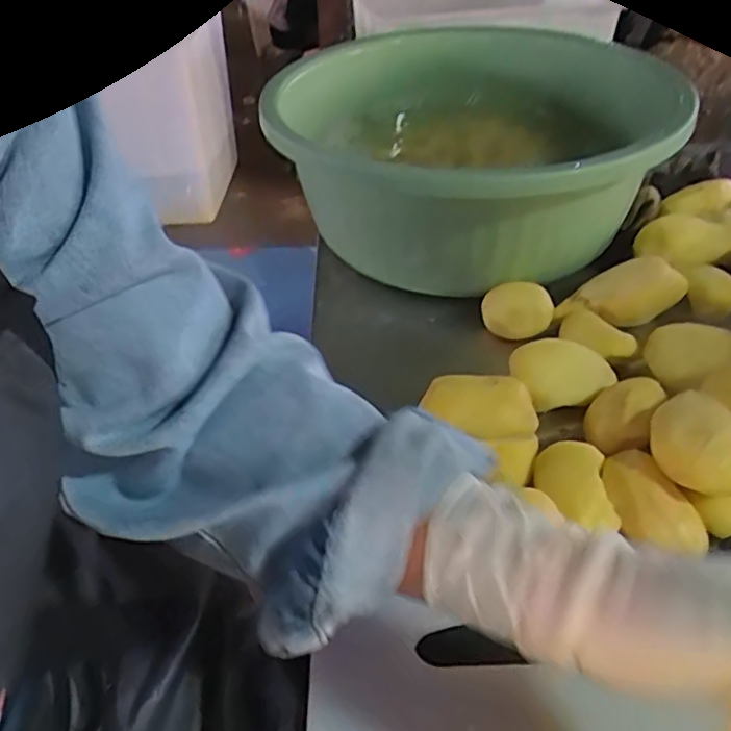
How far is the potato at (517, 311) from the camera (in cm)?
59.6
